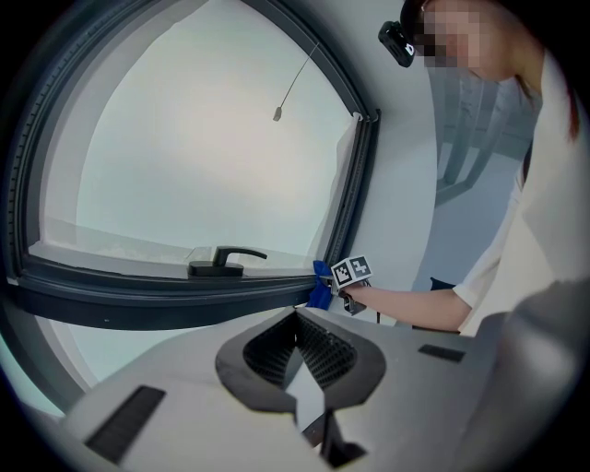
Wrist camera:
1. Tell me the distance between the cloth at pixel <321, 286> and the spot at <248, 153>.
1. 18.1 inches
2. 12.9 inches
1.
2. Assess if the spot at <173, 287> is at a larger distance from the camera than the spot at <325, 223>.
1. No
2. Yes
1.
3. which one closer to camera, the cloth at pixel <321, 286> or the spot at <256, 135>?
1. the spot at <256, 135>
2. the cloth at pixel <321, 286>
1.
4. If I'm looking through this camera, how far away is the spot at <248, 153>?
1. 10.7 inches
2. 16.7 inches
1.
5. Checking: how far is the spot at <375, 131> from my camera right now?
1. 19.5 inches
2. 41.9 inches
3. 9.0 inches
1.
